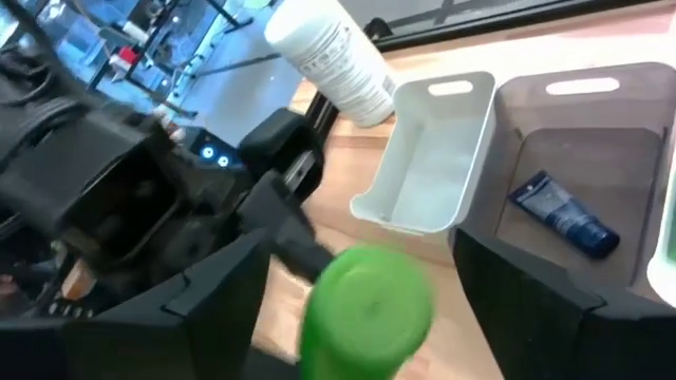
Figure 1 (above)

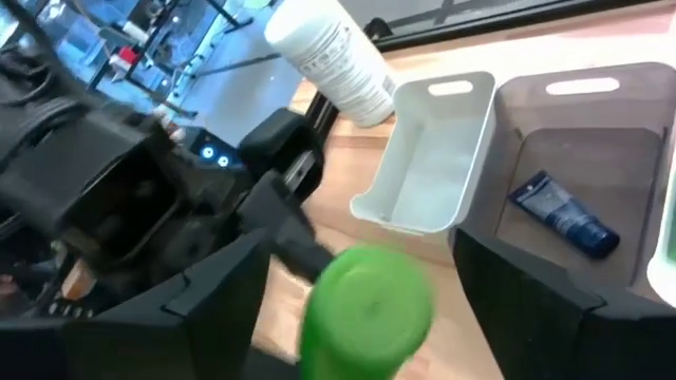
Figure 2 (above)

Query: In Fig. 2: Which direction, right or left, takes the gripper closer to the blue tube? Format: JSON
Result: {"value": "right"}
